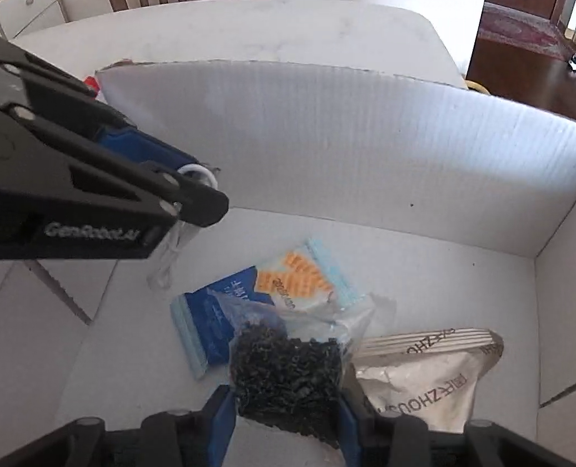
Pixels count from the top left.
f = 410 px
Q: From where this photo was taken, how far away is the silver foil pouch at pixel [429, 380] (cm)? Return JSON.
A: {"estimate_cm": 15.8}
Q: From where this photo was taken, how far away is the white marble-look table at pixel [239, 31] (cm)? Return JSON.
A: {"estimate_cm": 43.6}
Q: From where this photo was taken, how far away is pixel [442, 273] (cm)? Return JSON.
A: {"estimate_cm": 23.5}
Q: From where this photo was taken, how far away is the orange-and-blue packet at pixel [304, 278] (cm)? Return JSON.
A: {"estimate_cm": 22.0}
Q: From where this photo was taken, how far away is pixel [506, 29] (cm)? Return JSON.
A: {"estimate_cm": 208.3}
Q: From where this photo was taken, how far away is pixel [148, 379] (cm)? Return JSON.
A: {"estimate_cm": 20.4}
